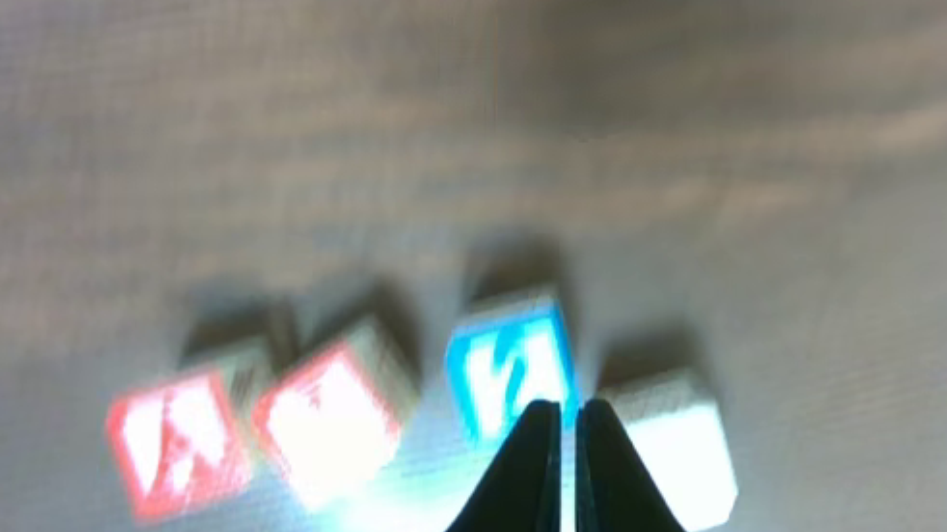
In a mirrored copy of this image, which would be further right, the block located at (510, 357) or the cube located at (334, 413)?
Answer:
the cube
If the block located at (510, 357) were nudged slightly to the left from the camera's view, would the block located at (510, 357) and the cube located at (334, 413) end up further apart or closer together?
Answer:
closer together
